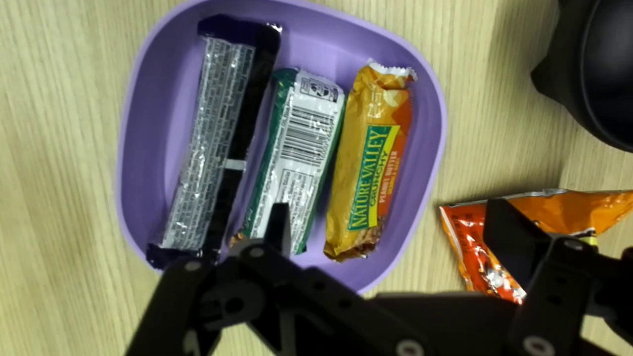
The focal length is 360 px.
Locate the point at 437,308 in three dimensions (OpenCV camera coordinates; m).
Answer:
(0.029, 0.033, 0.089)

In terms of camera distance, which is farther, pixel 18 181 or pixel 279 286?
pixel 18 181

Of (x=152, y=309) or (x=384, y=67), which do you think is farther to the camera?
(x=384, y=67)

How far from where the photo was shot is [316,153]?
0.695 feet

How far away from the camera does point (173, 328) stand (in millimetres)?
81

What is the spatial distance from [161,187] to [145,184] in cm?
1.2

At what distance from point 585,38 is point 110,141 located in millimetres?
271

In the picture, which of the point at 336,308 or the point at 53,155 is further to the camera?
the point at 53,155

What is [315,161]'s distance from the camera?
213 millimetres

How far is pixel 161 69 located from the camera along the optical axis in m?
0.204

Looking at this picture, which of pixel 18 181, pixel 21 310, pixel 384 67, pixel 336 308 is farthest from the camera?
pixel 21 310

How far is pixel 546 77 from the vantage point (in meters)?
0.226

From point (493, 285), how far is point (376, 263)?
0.091m

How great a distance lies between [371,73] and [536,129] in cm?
14.1

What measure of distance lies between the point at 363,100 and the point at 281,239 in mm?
106

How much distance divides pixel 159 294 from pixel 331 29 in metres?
0.169

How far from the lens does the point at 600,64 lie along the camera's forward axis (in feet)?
0.762

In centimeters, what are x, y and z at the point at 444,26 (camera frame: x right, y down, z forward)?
(7.9, -9.3, 23.0)

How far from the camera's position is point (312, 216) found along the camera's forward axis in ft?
0.754

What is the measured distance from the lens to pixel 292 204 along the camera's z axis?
0.221m

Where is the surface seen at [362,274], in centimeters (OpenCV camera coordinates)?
(3.0, 7.1, 25.5)

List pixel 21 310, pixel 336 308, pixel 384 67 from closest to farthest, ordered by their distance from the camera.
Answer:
pixel 336 308, pixel 384 67, pixel 21 310

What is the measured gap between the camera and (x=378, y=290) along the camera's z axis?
0.285 metres
